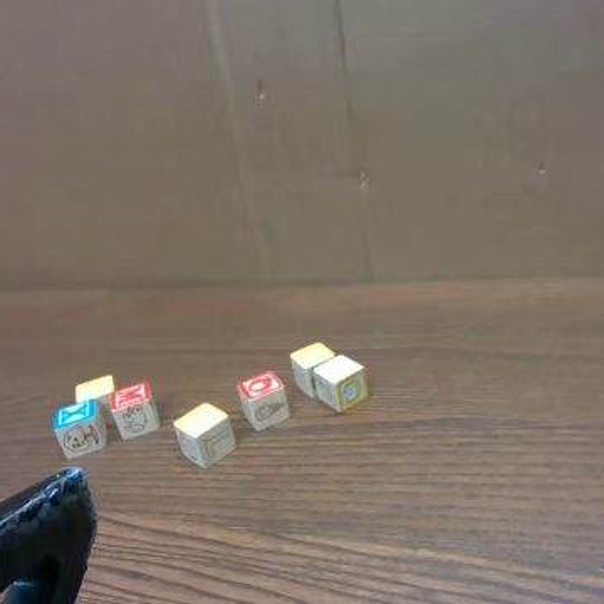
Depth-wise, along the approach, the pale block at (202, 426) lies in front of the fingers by 24 cm.
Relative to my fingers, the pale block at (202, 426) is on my left.
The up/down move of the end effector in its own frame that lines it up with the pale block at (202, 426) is 17 cm down.
